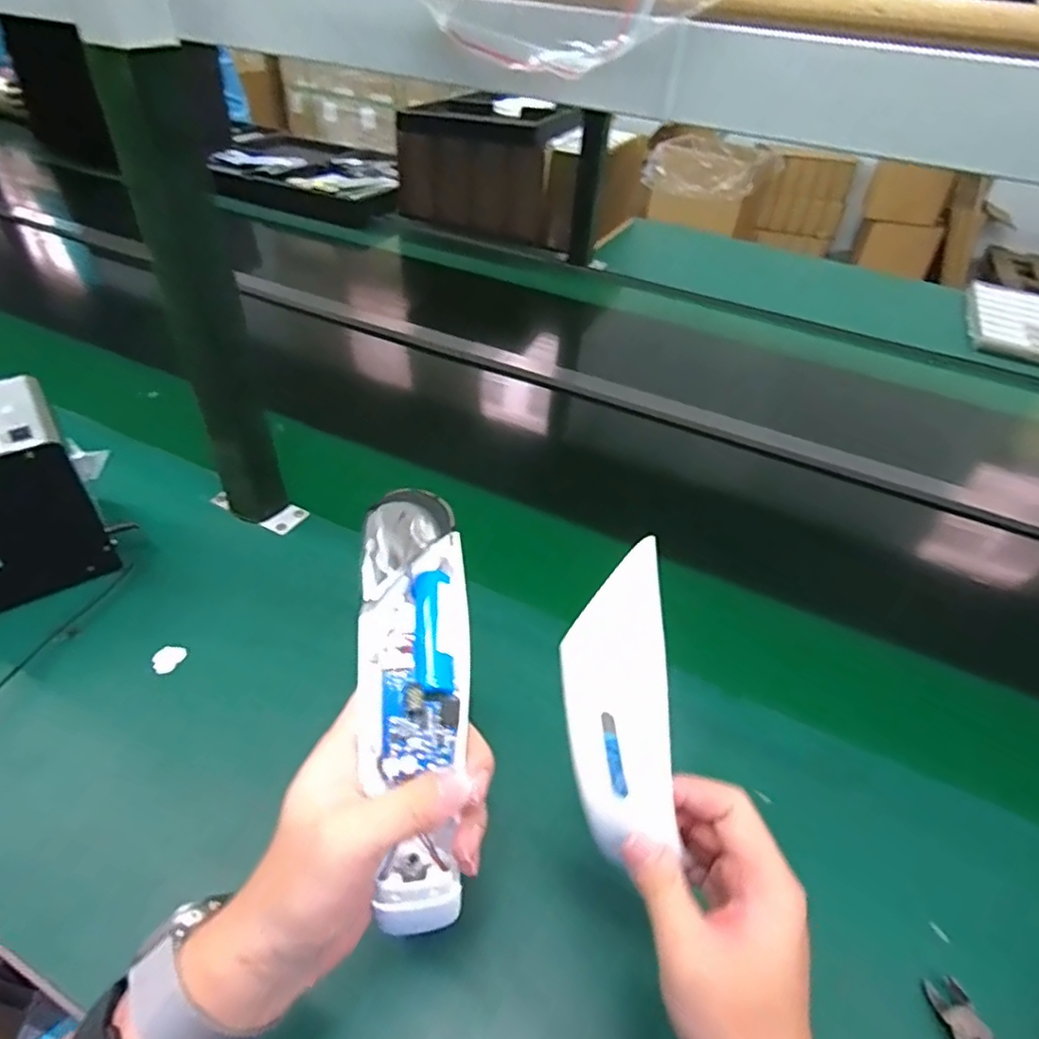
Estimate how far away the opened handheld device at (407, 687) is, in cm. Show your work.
Edges: (415, 488), (412, 935)
Actual size ≈ 22.0 cm
Size in the image = √((415 - 412)² + (935 - 488)²) = 447 px
Focal length ≈ 630 px
Distance = focal length · actual size / size in the image = 630 · 22.0 / 447 = 31.0 cm
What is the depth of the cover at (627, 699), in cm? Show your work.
Edges: (646, 535), (672, 852)
Actual size ≈ 15.3 cm
Size in the image = √((672 - 646)² + (852 - 535)²) = 318 px
Distance = focal length · actual size / size in the image = 630 · 15.3 / 318 = 30.3 cm
